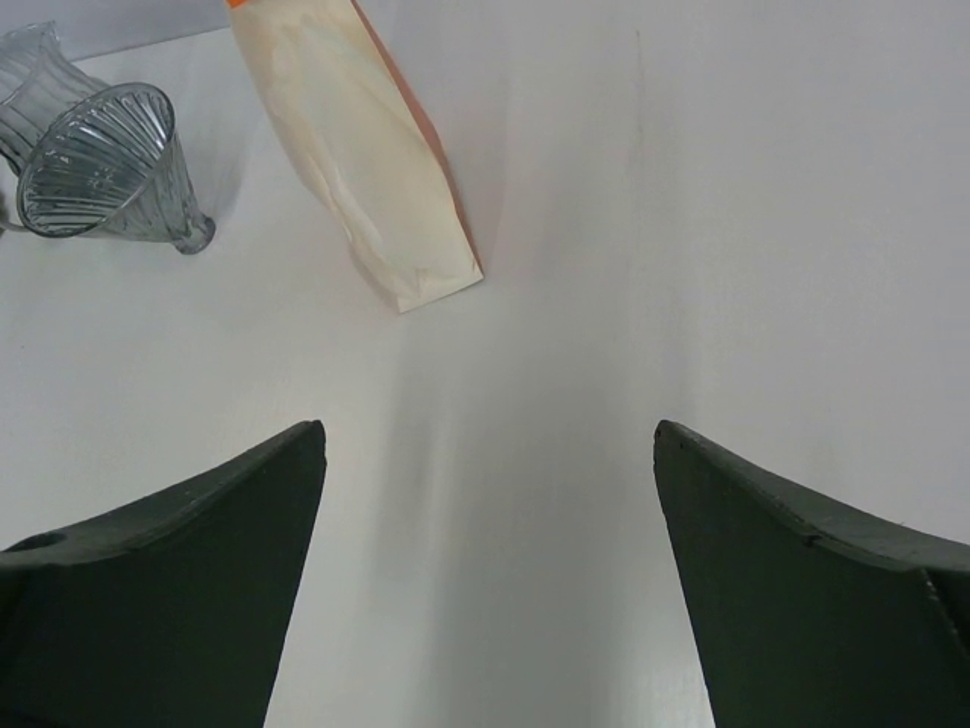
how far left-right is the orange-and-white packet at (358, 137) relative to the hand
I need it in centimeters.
left 6.1
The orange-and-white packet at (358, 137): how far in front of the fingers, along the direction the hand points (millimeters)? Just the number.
175
